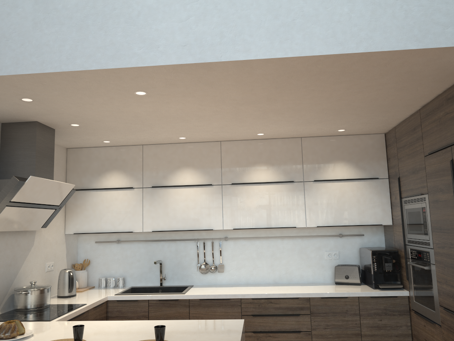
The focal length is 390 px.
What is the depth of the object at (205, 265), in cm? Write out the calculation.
Edges: (211, 240), (211, 272)
Physical span ~ 35.9 cm
Span in pixels = 272 - 240 = 32 px
Distance = focal length * physical span / span in pixels = 390 * 35.9 / 32 = 437.5 cm
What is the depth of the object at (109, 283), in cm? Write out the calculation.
Edges: (98, 283), (124, 283)
Physical span ~ 28.5 cm
Span in pixels = 124 - 98 = 26 px
Distance = focal length * physical span / span in pixels = 390 * 28.5 / 26 = 427.5 cm
